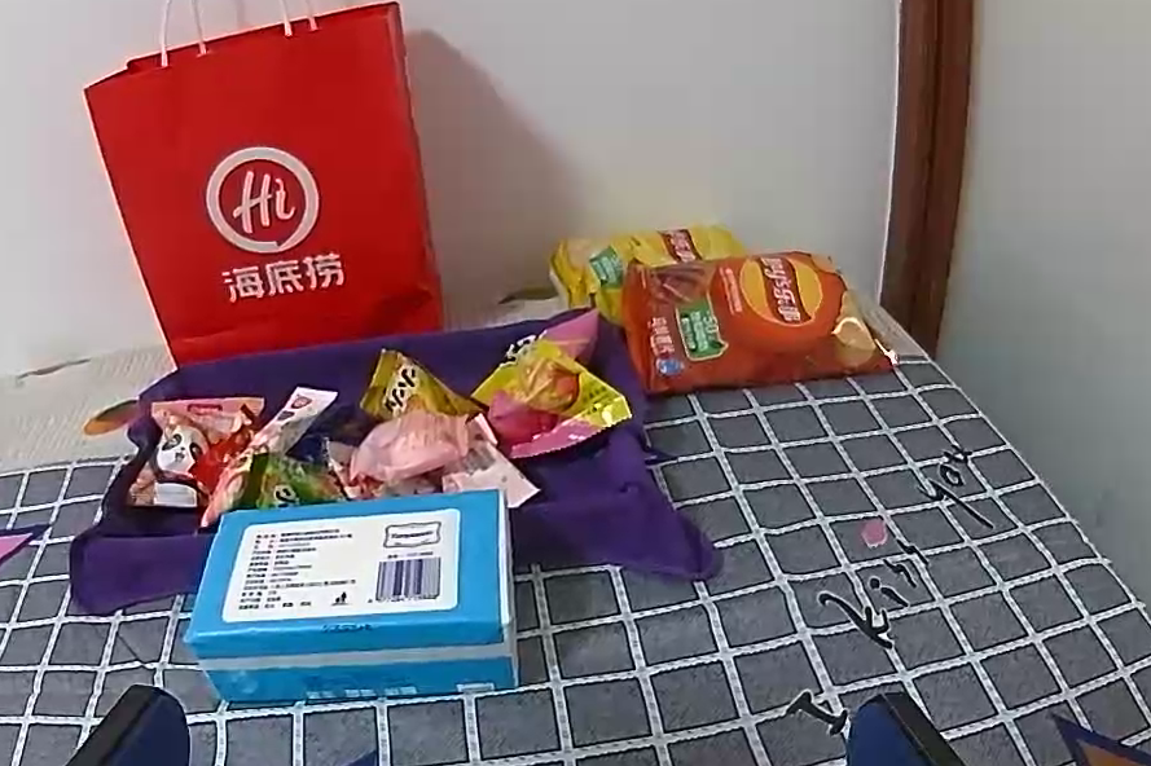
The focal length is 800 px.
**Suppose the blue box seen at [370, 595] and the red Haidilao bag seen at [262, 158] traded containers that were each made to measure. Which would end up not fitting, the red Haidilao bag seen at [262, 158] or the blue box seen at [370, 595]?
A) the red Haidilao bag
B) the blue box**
A) the red Haidilao bag

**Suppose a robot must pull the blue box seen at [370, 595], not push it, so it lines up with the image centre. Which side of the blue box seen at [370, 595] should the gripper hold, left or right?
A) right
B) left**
A) right

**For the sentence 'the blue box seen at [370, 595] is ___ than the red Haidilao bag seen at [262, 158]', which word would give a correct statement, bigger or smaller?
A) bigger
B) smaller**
B) smaller

